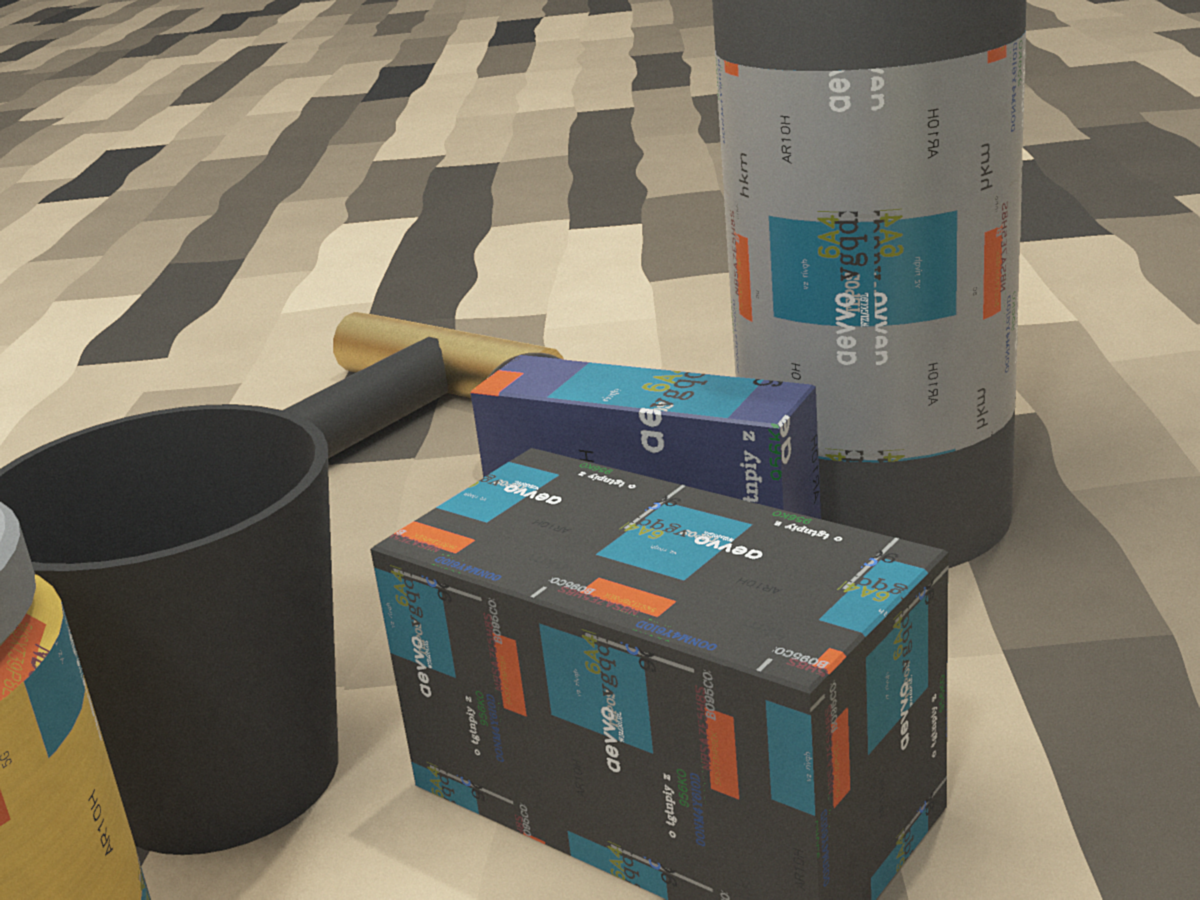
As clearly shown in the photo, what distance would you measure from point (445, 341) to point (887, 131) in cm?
25.9

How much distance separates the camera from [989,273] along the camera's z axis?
1.347 feet

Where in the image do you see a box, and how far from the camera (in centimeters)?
(673,680), 29.5 centimeters

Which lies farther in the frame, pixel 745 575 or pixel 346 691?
pixel 346 691

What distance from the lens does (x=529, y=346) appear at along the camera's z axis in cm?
57.8

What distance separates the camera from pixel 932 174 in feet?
1.277

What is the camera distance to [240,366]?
665mm

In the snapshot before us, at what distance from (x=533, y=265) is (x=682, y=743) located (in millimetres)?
487

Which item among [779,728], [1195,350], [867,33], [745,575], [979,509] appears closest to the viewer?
[779,728]

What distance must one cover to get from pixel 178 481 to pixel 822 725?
0.644 feet

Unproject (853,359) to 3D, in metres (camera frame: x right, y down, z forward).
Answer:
(0.073, -0.026, 0.413)

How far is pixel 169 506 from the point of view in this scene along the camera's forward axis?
1.279 ft

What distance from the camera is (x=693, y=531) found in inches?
13.10

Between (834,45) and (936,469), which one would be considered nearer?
(834,45)

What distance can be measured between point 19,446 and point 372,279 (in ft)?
0.722

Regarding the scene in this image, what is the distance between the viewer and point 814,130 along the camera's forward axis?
1.274 ft

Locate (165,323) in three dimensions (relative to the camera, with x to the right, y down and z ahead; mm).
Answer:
(-221, -64, 732)

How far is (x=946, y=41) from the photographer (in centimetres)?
37.5
